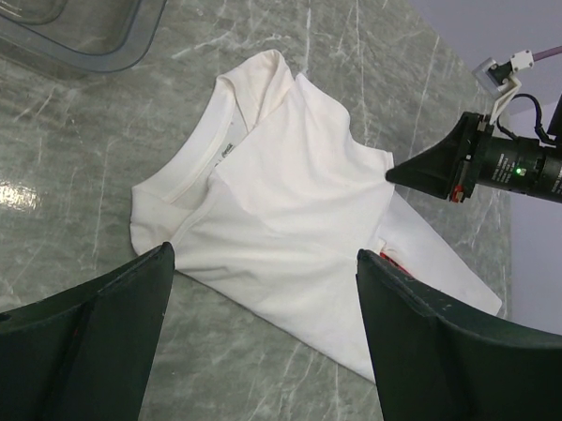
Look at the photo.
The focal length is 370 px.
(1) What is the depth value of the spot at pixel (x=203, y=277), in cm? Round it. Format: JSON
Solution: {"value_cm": 34}
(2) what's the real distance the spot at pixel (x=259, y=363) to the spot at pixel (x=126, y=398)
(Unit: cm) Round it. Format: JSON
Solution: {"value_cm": 28}
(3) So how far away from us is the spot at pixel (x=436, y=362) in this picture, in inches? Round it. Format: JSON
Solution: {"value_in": 3}
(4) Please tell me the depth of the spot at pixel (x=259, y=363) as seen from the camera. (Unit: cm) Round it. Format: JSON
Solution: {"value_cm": 37}
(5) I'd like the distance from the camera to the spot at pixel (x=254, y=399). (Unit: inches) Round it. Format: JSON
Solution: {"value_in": 14}
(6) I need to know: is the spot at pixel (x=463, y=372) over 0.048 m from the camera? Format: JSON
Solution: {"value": true}
